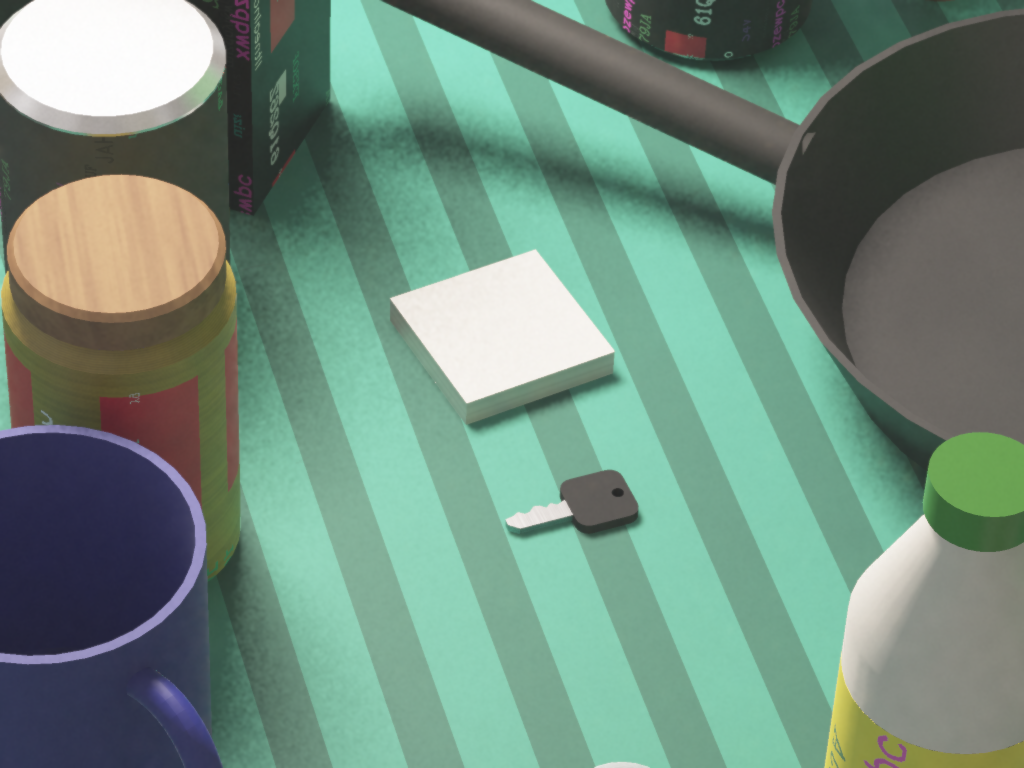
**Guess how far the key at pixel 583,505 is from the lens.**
Roughly 120.7 cm from the viewpoint.

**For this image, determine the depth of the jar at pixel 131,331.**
Its depth is about 108.9 cm.

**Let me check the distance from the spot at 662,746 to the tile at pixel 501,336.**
They're about 17.3 cm apart.

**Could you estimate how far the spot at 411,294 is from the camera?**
Roughly 126.4 cm.

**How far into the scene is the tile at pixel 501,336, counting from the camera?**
Looks like 125.1 cm.

